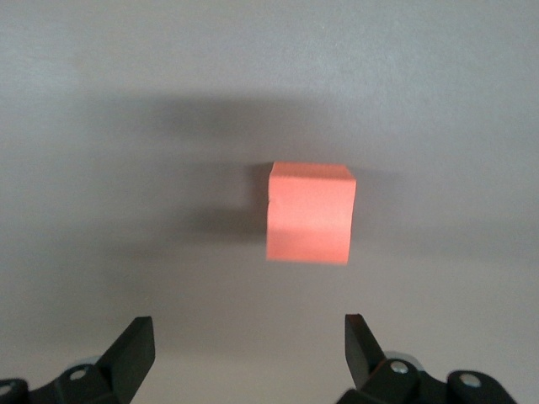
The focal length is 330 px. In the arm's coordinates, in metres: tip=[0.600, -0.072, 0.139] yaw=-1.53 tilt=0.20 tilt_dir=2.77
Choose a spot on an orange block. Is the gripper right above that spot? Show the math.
Orange block: at (312, 195)
Spot straight below the gripper: (265, 249)
Error right in the picture: about 0.034 m
Error up in the picture: about 0.042 m
Picture right, in the arm's axes = (cos(yaw), sin(yaw)) = (cos(-1.53), sin(-1.53)) = (0.041, -0.999)
Picture up, in the arm's axes = (-sin(yaw), cos(yaw)) = (0.999, 0.041)
Move = error right * picture right + error up * picture up = 0.034 * (0.041, -0.999) + 0.042 * (0.999, 0.041) = (0.043, -0.032) m
Target = tip + move = (0.600, -0.072) + (0.043, -0.032) = (0.643, -0.104) m
Distance to move = sqrt(0.043^2 + (-0.032)^2) = 0.054 m
Lined up (within 0.02 m)? 0.054 >= 0.02, so no
